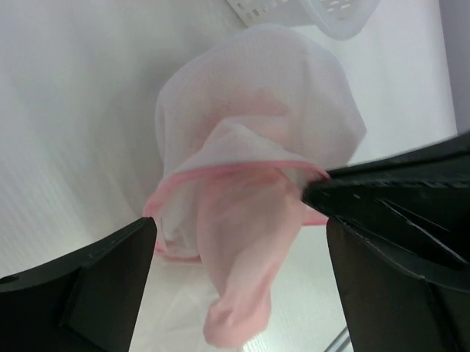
(1) Would the white perforated basket at (x=340, y=18) mostly fit inside a crop of the image's right half?
Solution: Yes.
(2) If I add a logo on one half, which half keeps it off the part of the white perforated basket at (x=340, y=18), left or right?
Solution: Left.
